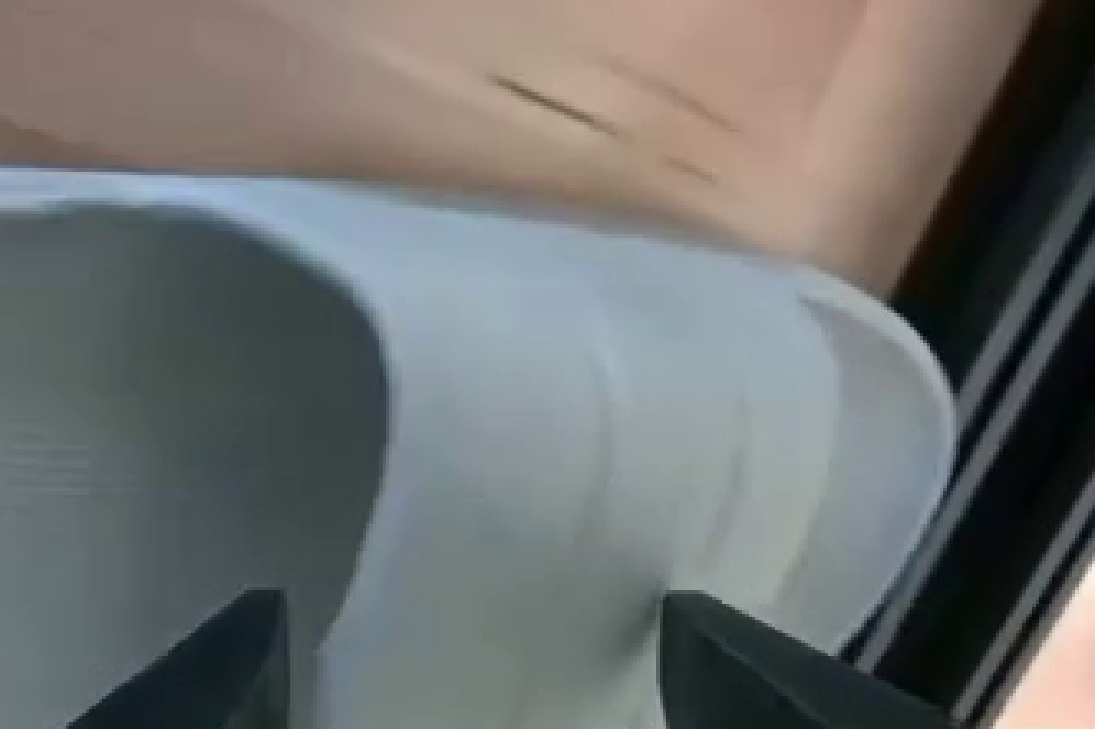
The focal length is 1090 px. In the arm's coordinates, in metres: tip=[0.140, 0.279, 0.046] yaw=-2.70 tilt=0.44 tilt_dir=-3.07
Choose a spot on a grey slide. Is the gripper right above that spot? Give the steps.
Grey slide: at (11, 430)
Going straight down, the gripper lands at: (351, 450)
Gap right in the picture ≈ -0.041 m
Gap up in the picture ≈ 0.013 m
Picture right, in the arm's axes = (cos(yaw), sin(yaw)) = (cos(-2.70), sin(-2.70)) = (-0.904, -0.427)
Picture up, in the arm's axes = (-sin(yaw), cos(yaw)) = (0.427, -0.904)
Move = gap right * picture right + gap up * picture up = -0.041 * (-0.904, -0.427) + 0.013 * (0.427, -0.904) = (0.043, 0.006) m
Target = tip + move = (0.140, 0.279) + (0.043, 0.006) = (0.183, 0.285) m
Distance to move = sqrt(0.043^2 + 0.006^2) = 0.043 m
Lined up (within 0.02 m)? 0.043 >= 0.02, so no
